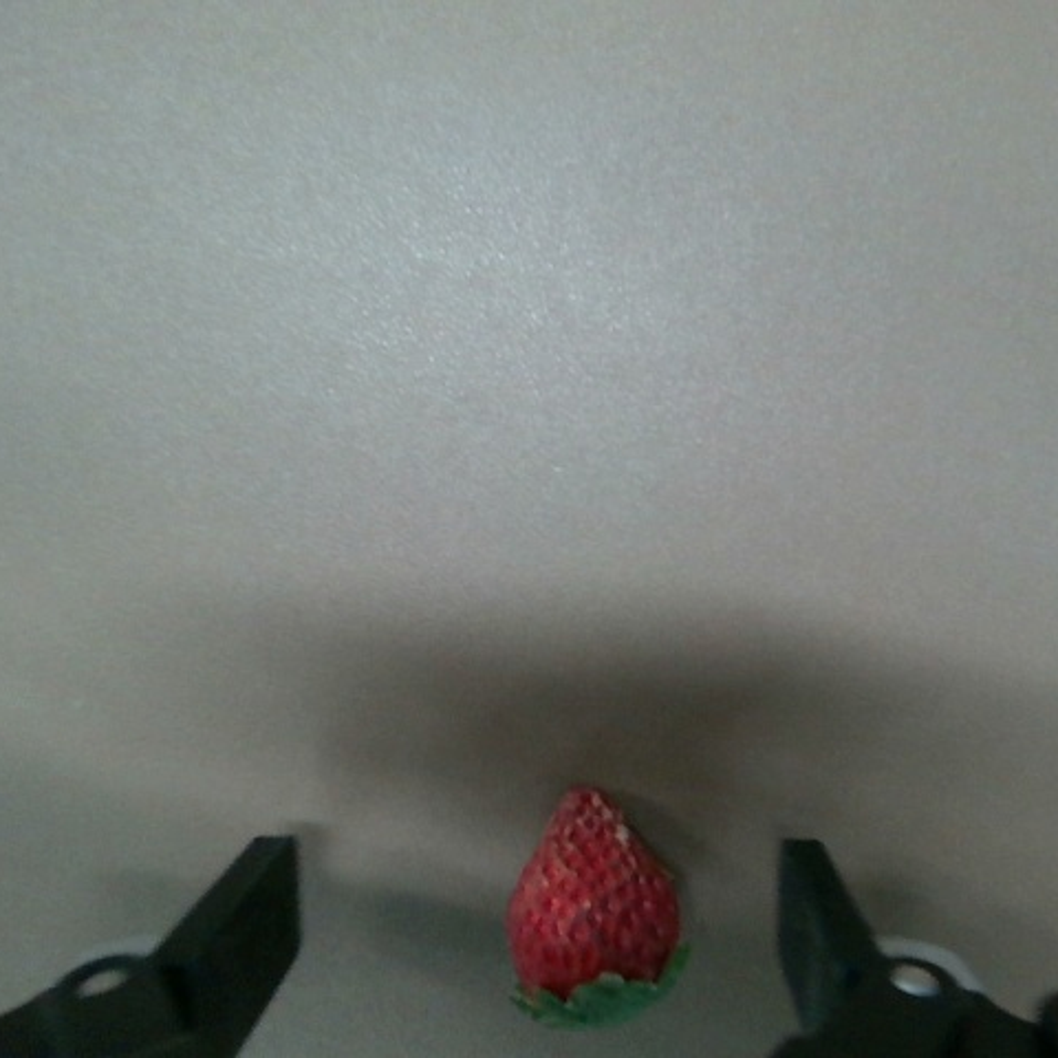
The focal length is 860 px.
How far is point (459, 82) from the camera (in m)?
0.145
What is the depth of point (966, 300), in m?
0.147
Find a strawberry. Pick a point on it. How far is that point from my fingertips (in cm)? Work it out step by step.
Where the fingertips would meet: at (539, 861), depth: about 16.4 cm
Strawberry: at (594, 909), depth: about 13.7 cm
Forward = object depth - fingertip depth = 13.7 - 16.4 = -2.7 cm
Right of the fingertips: about 1.0 cm
Down from the fingertips: about -0.3 cm
Total distance = sqrt(forward^2 + right^2 + down^2) = sqrt((-2.7)^2 + 1.0^2 + (-0.3)^2) = 2.9 cm
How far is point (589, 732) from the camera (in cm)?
15.1
